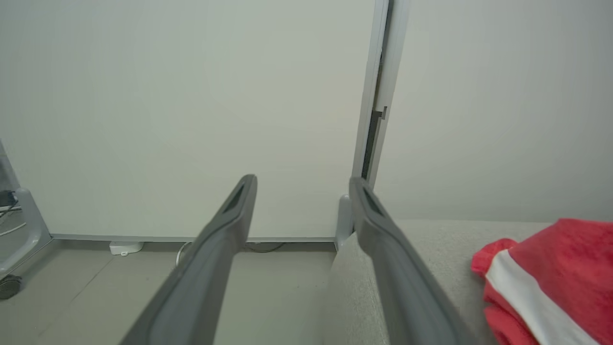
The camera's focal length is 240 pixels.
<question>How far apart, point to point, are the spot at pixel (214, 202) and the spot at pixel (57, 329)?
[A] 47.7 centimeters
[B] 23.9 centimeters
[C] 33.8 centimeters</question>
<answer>A</answer>
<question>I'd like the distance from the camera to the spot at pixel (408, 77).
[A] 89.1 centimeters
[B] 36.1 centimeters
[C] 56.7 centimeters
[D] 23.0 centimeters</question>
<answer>C</answer>
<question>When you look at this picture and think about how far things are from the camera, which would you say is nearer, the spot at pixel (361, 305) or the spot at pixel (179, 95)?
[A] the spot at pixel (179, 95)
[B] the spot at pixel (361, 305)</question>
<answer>B</answer>
